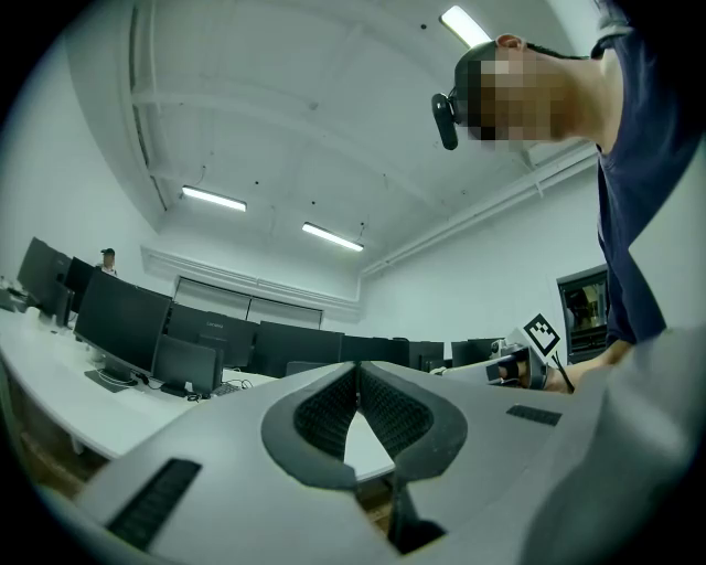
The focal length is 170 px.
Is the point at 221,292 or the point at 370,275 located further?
the point at 370,275

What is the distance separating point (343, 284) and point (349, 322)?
41.83 inches

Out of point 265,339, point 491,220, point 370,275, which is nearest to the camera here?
point 265,339

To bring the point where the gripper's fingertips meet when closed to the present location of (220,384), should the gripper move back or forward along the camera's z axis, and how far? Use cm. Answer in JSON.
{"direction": "forward", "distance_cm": 54.8}

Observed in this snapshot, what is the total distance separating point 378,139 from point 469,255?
6.996 feet

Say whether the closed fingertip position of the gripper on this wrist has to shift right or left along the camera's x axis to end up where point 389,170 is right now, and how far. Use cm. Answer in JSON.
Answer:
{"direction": "right", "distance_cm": 50.6}

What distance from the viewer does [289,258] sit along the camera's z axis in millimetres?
3745

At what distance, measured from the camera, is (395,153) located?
1904 mm

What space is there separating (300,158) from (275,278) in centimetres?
244.5

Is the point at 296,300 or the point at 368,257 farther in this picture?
the point at 368,257

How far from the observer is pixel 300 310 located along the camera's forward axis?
405.7cm

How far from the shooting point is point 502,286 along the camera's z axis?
179.3cm

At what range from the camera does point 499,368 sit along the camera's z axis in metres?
0.148

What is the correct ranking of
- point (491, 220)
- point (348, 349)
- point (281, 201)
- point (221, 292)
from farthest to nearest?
point (221, 292), point (281, 201), point (491, 220), point (348, 349)

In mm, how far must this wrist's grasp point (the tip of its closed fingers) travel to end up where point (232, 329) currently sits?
1161

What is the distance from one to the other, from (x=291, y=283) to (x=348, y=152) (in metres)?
2.800

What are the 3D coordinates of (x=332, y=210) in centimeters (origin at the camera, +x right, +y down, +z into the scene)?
(-42.2, -136.1, 304.5)

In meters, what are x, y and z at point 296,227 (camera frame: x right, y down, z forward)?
(-1.284, -1.168, 3.462)

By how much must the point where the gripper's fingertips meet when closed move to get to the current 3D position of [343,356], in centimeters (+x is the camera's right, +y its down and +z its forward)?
(-6.5, 34.6, 71.4)

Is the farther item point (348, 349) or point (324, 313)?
point (324, 313)

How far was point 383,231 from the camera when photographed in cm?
346.3

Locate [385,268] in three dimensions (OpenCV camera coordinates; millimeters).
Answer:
(756, -296, 4002)

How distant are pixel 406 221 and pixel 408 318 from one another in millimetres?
1895

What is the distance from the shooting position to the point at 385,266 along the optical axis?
12.527ft

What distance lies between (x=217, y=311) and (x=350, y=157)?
3.983m

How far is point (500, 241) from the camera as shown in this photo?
6.282ft

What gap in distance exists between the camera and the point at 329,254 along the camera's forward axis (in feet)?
14.010
